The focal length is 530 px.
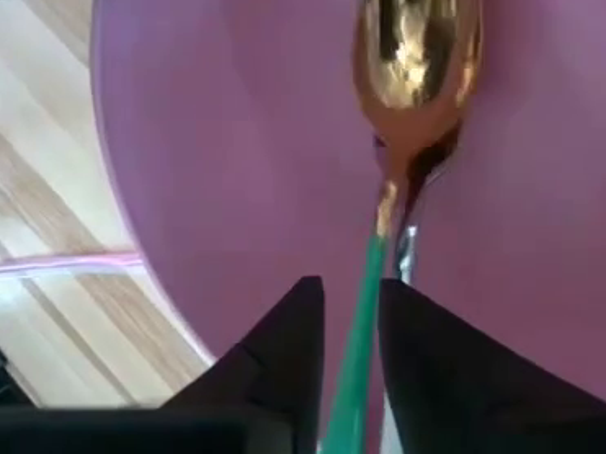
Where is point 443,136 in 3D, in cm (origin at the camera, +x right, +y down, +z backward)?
(3.5, -2.3, -13.2)

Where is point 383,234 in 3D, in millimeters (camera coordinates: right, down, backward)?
(21, 2, -141)

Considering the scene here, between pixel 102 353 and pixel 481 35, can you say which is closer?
pixel 481 35

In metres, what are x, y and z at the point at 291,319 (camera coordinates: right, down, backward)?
(-0.002, 0.014, -0.084)

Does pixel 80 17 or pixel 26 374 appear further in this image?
pixel 26 374

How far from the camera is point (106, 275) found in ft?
1.010

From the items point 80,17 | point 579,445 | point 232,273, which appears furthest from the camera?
point 80,17

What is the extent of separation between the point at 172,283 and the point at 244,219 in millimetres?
29

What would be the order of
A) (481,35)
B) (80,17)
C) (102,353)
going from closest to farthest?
1. (481,35)
2. (80,17)
3. (102,353)

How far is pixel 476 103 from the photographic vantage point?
0.145 metres

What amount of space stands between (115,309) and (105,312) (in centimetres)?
1.2

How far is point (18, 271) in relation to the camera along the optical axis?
0.372 meters

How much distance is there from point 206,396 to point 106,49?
0.090 m

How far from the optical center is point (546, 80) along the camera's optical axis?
0.135 metres

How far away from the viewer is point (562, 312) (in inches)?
6.02

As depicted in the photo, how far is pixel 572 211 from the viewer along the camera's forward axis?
0.145m

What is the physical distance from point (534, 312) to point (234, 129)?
0.104 metres

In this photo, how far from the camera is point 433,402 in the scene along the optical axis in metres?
0.075

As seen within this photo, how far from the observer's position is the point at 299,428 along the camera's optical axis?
66 mm

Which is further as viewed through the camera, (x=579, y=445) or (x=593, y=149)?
(x=593, y=149)

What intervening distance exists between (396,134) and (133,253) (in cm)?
19.3

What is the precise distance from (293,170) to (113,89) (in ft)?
0.198

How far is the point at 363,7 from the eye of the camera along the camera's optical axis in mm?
126
